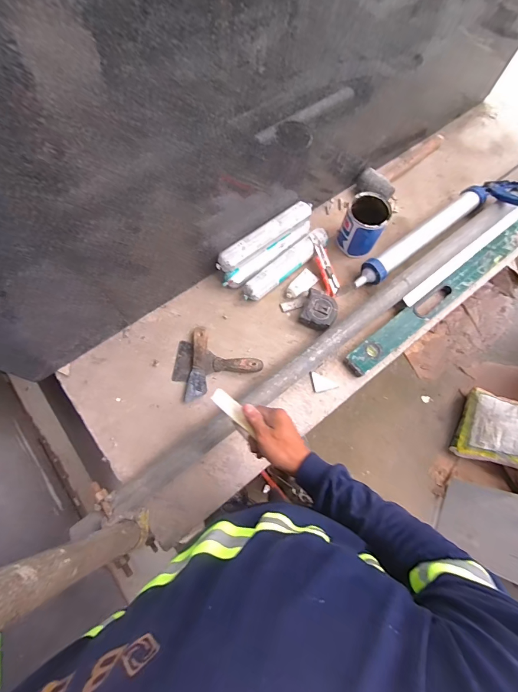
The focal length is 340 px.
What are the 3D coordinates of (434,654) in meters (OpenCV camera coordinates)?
(0.095, 0.168, 0.184)

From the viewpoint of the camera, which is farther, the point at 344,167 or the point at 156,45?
the point at 344,167

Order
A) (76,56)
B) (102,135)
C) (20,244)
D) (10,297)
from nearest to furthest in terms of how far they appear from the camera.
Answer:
(76,56) < (102,135) < (20,244) < (10,297)

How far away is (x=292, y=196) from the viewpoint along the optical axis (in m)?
0.842

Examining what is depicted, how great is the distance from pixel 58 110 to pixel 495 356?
1895mm

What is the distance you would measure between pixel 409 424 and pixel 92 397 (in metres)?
1.367

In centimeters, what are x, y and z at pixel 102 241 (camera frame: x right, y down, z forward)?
(-25.6, -17.0, 55.2)

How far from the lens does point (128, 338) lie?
0.793 meters

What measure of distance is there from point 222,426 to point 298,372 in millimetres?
198

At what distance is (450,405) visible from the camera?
1576 millimetres

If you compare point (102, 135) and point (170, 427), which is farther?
point (170, 427)

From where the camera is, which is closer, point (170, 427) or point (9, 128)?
point (9, 128)

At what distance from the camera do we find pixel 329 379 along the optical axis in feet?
2.565

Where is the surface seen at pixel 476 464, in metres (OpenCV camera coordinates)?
(0.911, 0.498, 1.423)

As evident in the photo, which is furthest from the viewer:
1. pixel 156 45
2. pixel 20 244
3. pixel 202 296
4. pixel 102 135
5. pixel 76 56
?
pixel 202 296

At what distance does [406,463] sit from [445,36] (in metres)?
1.448

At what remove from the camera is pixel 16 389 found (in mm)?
1130

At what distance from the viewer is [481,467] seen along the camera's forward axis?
1413mm

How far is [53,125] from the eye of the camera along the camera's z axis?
376mm

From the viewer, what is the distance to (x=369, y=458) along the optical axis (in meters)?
1.518

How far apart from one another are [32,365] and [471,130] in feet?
4.628

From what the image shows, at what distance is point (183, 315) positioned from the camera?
819mm

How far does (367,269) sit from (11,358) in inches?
31.06
